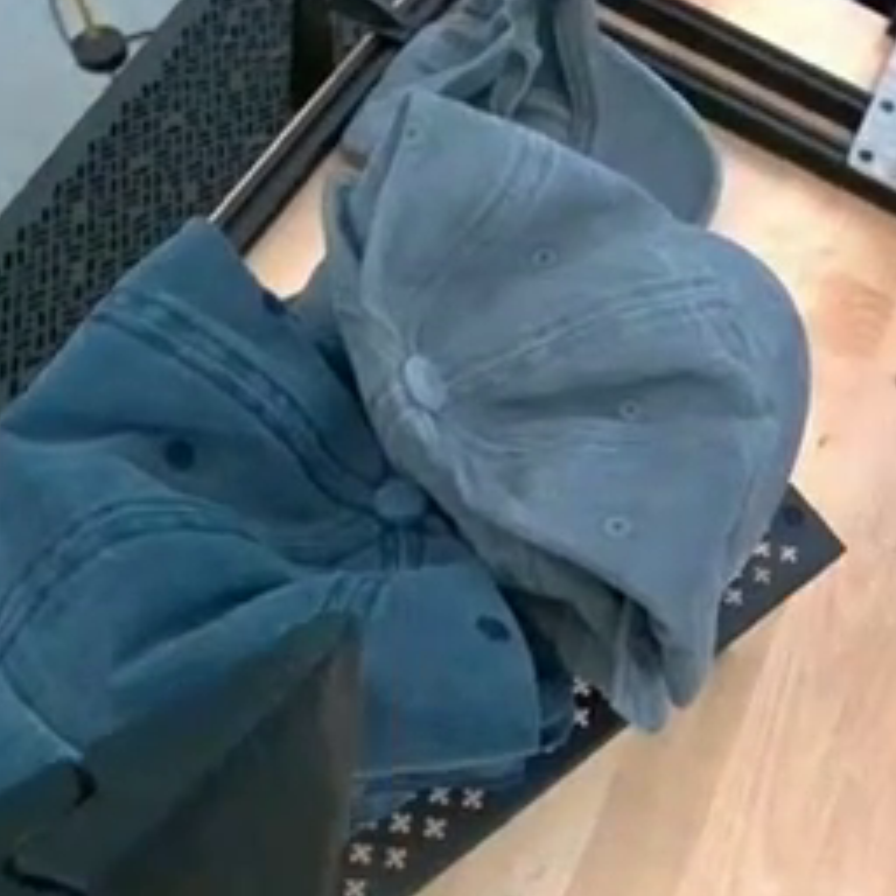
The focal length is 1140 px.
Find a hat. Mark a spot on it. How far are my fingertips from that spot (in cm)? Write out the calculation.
Where the fingertips would meet: at (674, 651), depth ≈ 11.0 cm
Hat: at (572, 334), depth ≈ 34.4 cm
Ahead = object depth - fingertip depth = 34.4 - 11.0 = 23.4 cm
Right of the fingertips ≈ -0.9 cm
Down from the fingertips ≈ -5.5 cm
Distance = √(ahead² + right² + down²) = √(23.4² + (-0.9)² + (-5.5)²) = 24.1 cm
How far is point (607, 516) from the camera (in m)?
0.327
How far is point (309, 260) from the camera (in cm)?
62.3
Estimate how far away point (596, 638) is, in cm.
34.0
